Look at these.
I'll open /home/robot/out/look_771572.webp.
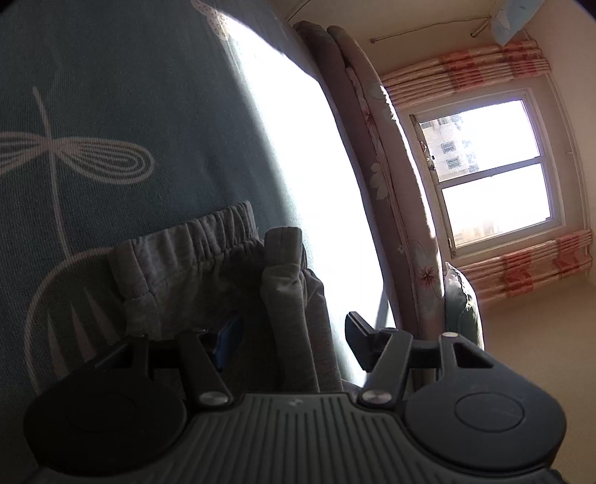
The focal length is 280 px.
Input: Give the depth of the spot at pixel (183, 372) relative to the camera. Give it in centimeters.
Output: 7 centimeters
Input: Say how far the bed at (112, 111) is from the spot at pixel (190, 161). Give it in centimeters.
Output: 7 centimeters
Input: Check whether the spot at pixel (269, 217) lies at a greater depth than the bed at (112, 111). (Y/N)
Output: Y
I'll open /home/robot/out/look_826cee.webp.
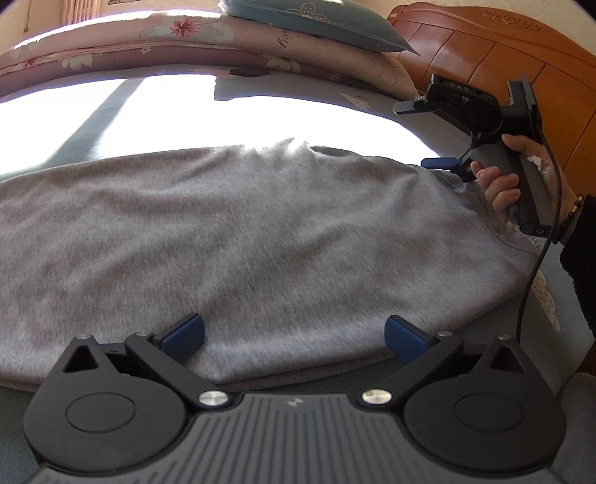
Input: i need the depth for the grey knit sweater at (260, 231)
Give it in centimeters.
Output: 20 centimeters
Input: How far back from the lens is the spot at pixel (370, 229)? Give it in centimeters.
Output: 22 centimeters
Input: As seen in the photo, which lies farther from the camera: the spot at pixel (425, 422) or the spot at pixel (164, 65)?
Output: the spot at pixel (164, 65)
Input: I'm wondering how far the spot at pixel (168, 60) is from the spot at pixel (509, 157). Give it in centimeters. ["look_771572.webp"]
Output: 297 centimeters
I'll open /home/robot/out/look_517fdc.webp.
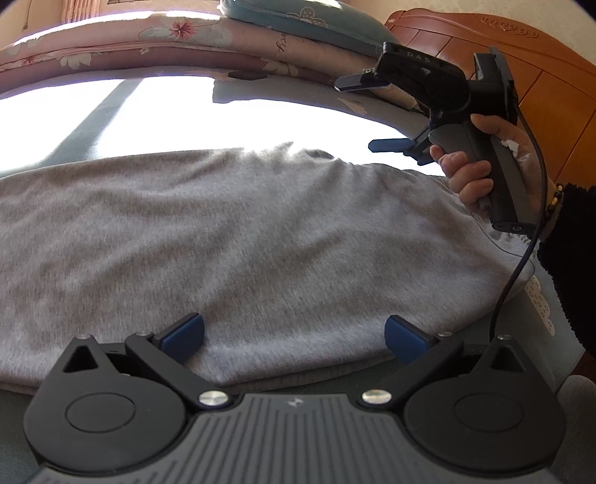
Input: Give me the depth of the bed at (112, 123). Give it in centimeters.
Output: 30 centimeters
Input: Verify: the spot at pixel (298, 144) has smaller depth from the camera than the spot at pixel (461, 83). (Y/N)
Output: N
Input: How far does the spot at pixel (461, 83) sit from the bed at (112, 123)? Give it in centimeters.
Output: 42 centimeters
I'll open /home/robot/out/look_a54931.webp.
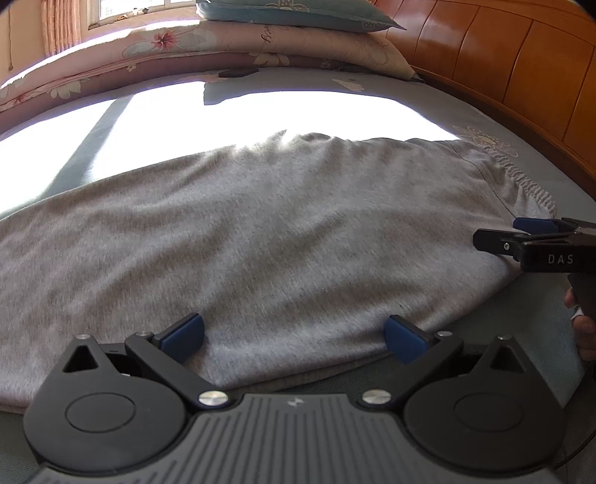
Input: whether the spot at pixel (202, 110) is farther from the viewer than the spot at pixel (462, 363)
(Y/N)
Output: Y
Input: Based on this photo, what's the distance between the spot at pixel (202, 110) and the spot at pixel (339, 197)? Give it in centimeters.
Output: 33 centimeters
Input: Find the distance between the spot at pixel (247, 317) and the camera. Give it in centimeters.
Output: 15 centimeters
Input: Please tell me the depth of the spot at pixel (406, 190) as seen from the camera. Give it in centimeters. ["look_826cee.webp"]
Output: 31 centimeters
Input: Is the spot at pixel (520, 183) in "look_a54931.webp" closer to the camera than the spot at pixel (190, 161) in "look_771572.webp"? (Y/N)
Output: N
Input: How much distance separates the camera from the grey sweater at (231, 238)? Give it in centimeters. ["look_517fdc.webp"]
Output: 20 centimeters
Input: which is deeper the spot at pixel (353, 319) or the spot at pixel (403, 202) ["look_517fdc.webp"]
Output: the spot at pixel (403, 202)
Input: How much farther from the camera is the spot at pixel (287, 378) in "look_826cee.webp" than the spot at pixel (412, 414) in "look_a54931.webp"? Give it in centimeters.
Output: 8 centimeters
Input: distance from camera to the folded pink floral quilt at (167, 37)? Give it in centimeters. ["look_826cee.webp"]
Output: 61 centimeters
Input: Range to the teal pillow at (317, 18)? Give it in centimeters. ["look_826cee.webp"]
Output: 67 centimeters
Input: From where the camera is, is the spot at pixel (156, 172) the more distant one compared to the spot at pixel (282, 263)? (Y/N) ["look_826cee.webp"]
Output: Y
